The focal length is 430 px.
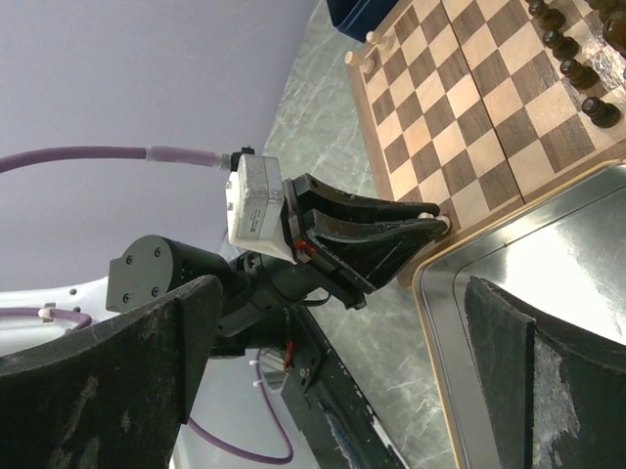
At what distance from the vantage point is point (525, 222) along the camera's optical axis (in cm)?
29.2

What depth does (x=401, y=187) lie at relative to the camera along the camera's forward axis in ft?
1.329

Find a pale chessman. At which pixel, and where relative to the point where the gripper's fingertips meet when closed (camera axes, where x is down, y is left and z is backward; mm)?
(372, 37), offset (-222, -51, -284)

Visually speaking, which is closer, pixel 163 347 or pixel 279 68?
pixel 163 347

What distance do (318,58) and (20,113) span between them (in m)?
0.414

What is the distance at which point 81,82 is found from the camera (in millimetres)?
621

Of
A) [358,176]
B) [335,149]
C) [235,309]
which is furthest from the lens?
[335,149]

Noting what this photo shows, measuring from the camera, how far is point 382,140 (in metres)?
0.439

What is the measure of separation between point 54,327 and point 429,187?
1.129 ft

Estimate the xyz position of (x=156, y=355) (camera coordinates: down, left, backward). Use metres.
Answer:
(0.029, 0.038, -0.107)

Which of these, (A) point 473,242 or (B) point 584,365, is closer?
(B) point 584,365

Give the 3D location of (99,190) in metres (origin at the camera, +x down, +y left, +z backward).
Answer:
(-0.070, 0.334, -0.706)

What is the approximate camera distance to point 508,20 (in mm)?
322

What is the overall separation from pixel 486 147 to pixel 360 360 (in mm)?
266

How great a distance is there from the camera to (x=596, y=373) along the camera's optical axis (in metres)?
0.062

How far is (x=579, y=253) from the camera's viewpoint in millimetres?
275

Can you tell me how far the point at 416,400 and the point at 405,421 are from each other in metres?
0.027

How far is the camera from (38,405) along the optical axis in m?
0.070
